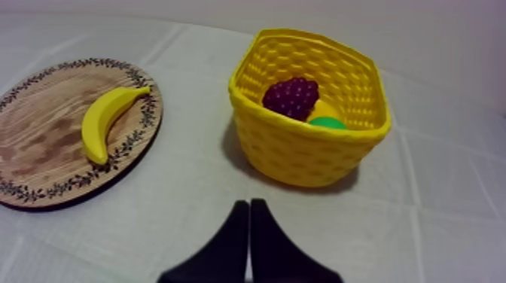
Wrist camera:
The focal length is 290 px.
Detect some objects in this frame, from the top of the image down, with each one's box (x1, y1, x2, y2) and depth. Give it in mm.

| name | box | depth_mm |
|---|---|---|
| yellow woven basket | [229, 29, 391, 187] | 284 |
| round wooden board | [0, 58, 163, 210] | 287 |
| purple toy grapes | [262, 78, 319, 121] | 389 |
| yellow toy banana | [81, 87, 150, 165] | 312 |
| green toy fruit | [309, 117, 346, 129] | 346 |

